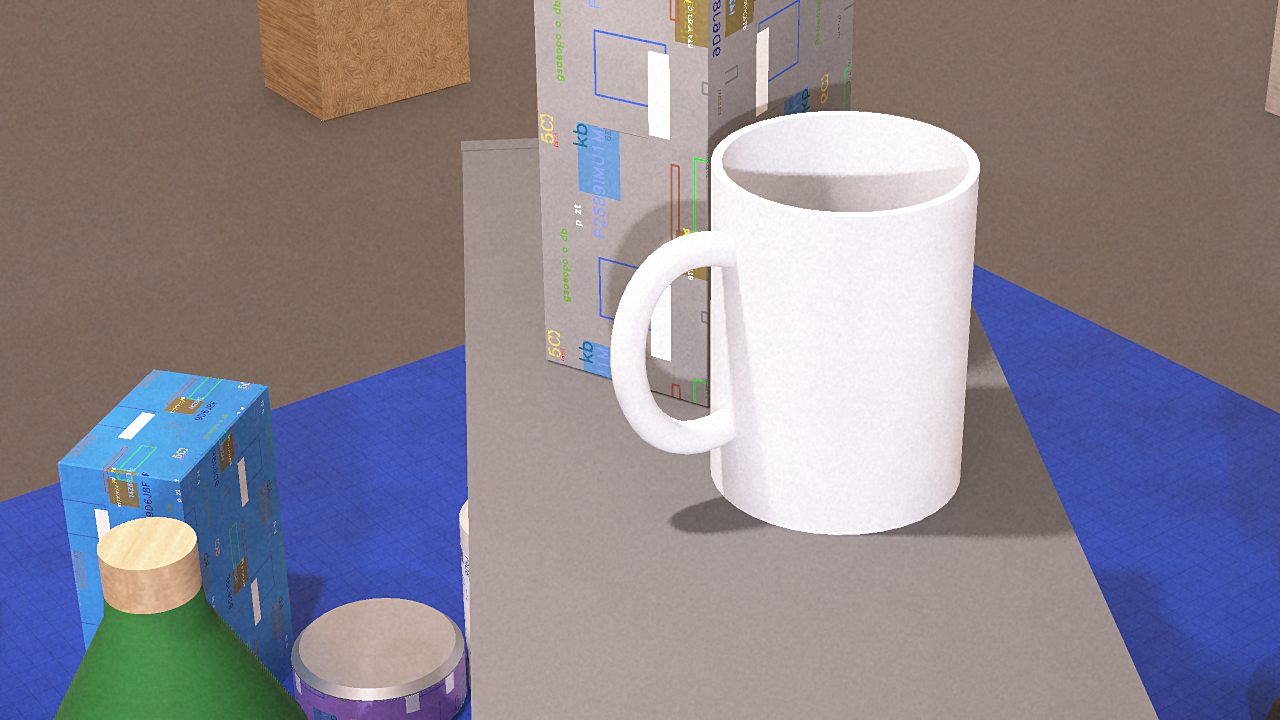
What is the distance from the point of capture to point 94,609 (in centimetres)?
107.5

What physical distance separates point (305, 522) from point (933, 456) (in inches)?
26.91

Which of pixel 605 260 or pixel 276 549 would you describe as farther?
pixel 276 549

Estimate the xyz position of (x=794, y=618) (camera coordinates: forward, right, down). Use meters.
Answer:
(0.639, 0.043, 0.072)

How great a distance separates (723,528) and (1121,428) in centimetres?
74.9

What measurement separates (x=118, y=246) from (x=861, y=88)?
126.4cm

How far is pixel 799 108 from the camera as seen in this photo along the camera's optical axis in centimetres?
74.8

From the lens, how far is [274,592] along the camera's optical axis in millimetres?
1140

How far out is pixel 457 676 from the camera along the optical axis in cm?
112.7

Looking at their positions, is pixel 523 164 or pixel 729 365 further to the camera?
pixel 523 164

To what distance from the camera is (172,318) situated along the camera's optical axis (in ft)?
10.237

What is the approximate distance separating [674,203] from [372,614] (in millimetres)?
495

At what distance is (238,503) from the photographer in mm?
1087

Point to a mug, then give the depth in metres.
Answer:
(824,321), 0.645 metres

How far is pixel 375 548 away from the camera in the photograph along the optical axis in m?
1.274

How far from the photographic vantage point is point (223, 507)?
107.1cm

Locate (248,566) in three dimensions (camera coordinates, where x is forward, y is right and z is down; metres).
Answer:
(1.107, -0.188, 0.099)

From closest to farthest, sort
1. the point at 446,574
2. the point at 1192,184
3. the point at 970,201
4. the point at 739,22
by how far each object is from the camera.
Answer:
the point at 970,201
the point at 739,22
the point at 446,574
the point at 1192,184
